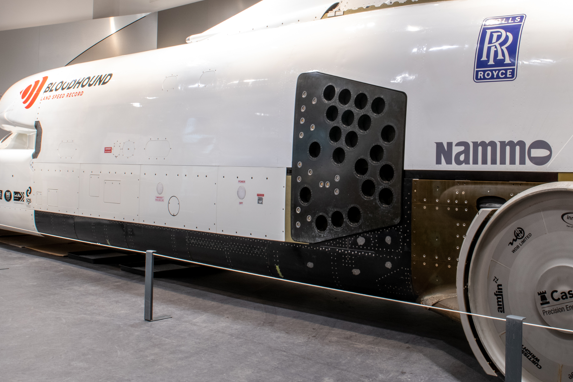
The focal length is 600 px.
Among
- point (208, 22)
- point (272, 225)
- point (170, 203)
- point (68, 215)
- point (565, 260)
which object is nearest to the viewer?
point (565, 260)

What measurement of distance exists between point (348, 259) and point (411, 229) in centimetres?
62

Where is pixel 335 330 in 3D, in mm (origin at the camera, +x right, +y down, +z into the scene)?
(401, 1105, 4884)

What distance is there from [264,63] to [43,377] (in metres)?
2.91

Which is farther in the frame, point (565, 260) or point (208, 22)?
point (208, 22)

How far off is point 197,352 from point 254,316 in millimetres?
992

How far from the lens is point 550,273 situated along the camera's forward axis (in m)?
3.26

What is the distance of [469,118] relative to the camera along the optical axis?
3864mm

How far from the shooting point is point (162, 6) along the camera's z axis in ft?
46.0

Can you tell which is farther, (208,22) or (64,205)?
(208,22)

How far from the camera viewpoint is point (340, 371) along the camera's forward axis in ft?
13.0

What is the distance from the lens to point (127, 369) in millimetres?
4087

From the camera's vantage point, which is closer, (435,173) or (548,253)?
(548,253)

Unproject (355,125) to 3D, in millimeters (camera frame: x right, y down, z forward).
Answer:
(523, -495, 4463)

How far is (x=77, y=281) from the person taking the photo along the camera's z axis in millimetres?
7020

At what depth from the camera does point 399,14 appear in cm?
446

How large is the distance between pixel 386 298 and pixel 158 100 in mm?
3450

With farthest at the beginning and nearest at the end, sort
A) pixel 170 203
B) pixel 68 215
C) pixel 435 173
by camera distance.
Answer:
pixel 68 215, pixel 170 203, pixel 435 173

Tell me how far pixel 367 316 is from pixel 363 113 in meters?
1.90

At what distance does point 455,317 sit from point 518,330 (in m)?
2.09

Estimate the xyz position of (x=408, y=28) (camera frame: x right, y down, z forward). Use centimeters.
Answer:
(90, -120, 429)

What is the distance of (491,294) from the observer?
3519 mm

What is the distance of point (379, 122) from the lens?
4312mm
